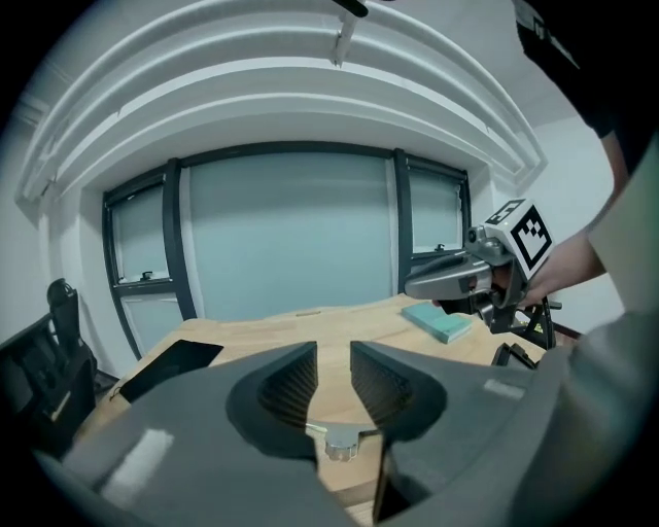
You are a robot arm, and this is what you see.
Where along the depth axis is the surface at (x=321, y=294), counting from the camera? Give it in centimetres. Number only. 112.5
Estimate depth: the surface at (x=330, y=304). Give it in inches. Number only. 45.3
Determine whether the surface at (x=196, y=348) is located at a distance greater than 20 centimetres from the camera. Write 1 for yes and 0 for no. 1
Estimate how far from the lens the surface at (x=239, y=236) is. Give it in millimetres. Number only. 949
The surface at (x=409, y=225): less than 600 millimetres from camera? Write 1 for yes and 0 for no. 0
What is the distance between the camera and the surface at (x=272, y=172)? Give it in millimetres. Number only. 926
